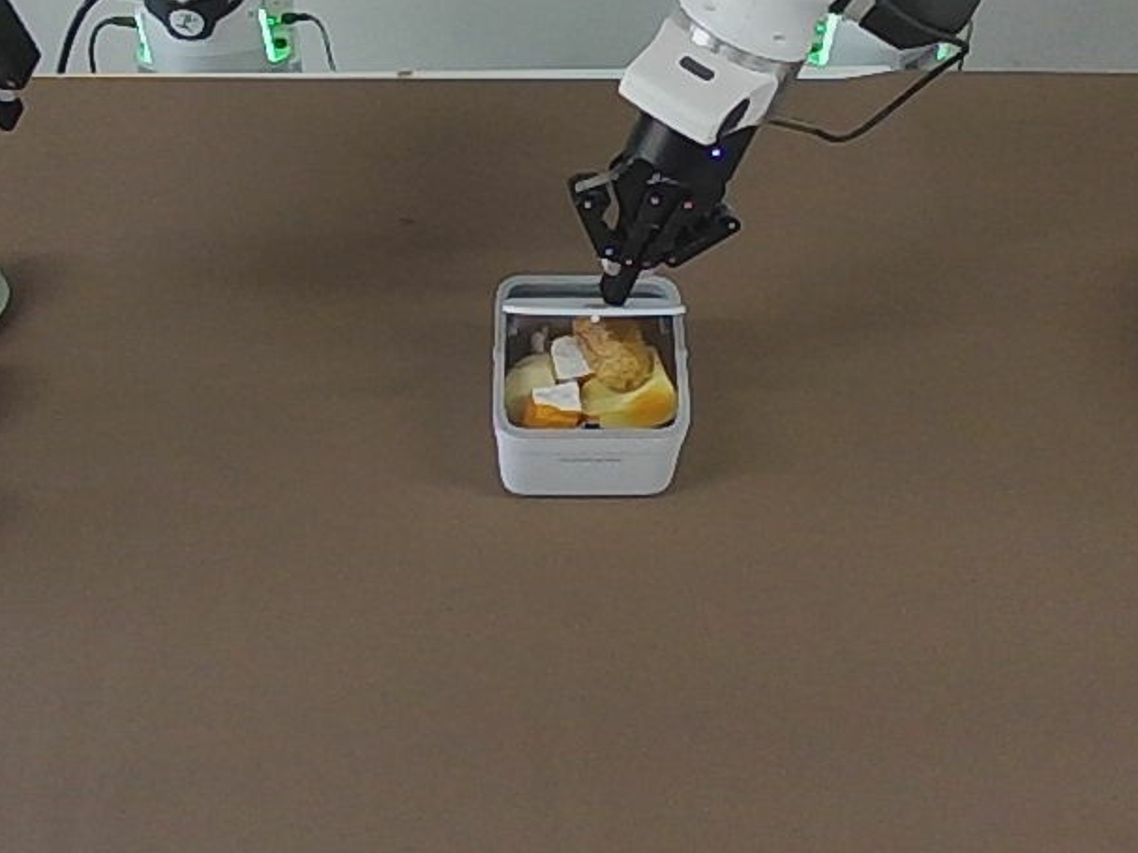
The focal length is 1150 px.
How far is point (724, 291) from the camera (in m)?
1.084
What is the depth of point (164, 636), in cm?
87.8
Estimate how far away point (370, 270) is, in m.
1.091
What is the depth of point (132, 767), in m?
0.823
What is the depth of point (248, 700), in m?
0.854
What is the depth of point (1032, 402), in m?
1.017
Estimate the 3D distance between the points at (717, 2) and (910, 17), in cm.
13.3
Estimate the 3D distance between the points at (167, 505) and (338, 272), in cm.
26.6
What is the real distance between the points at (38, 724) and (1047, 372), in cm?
87.7
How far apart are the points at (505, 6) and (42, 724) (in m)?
1.407
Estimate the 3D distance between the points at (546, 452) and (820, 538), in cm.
24.6
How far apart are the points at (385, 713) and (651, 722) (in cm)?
19.7
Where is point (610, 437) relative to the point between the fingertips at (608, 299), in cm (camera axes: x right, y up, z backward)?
0.3, -10.4, -2.8
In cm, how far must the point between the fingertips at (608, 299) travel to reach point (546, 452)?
13.1
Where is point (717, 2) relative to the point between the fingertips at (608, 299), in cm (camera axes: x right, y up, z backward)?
5.6, 17.2, 16.9
